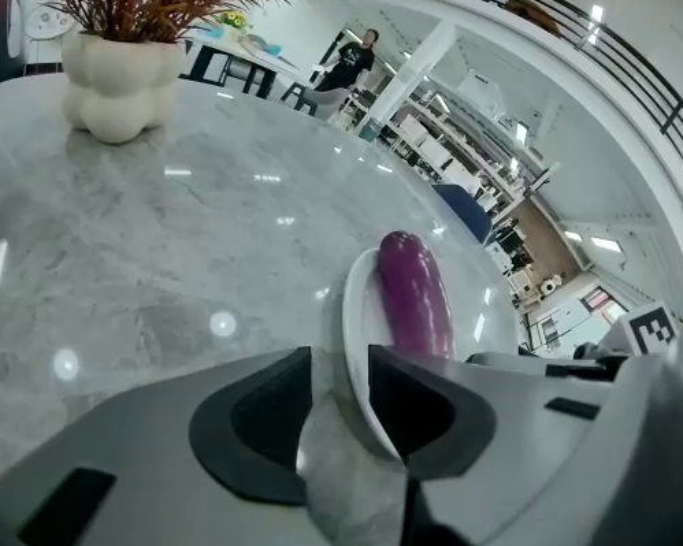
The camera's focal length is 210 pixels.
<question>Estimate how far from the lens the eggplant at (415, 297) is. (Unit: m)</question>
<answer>I'd estimate 0.162 m.</answer>
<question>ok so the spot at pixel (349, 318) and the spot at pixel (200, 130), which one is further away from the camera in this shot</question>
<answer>Probably the spot at pixel (200, 130).</answer>
